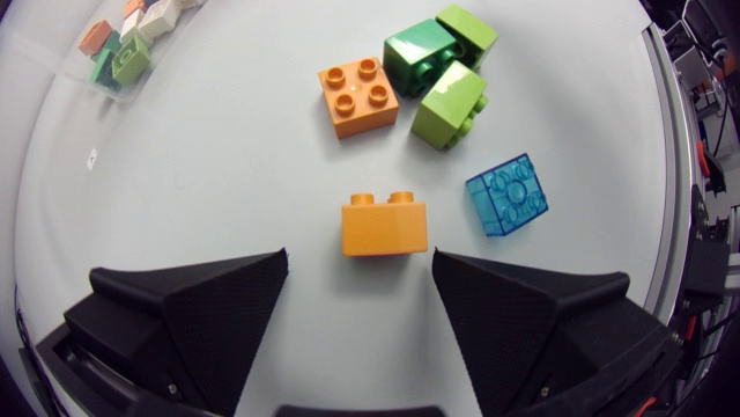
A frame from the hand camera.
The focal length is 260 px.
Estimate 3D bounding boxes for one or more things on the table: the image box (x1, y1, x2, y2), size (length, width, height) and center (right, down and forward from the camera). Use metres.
- translucent blue toy brick: [466, 154, 548, 236]; [0.035, 0.031, 0.020]; [0.068, -0.005, 0.119] m

